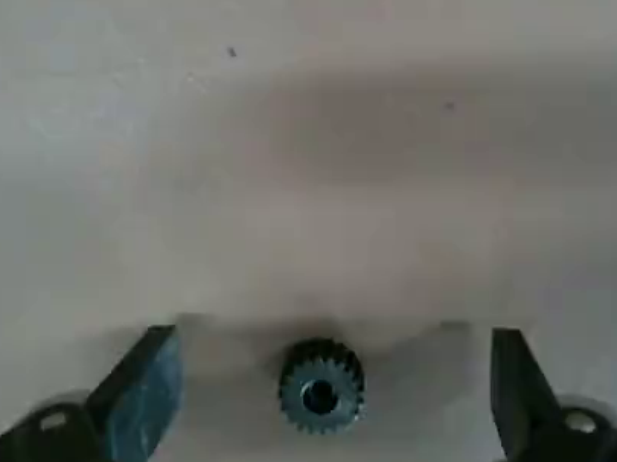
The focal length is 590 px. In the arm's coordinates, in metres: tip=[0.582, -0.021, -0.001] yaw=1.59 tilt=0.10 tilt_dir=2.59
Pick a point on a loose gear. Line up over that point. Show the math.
Loose gear: at (320, 386)
Where the gripper would land: (338, 342)
Offset right in the picture ≈ -0.004 m
Offset up in the picture ≈ -0.011 m
Picture right, in the arm's axes = (cos(yaw), sin(yaw)) = (cos(1.59), sin(1.59)) = (-0.019, 1.000)
Picture up, in the arm's axes = (-sin(yaw), cos(yaw)) = (-1.000, -0.019)
Move = offset right × picture right + offset up × picture up = -0.004 × (-0.019, 1.000) + (-0.011) × (-1.000, -0.019) = (0.011, -0.004) m
Target = tip + move = (0.582, -0.021) + (0.011, -0.004) = (0.593, -0.025) m
Distance to move = √(0.011² + (-0.004)²) = 0.012 m
Lined up already (within 0.02 m)? 0.012 < 0.02, so yes
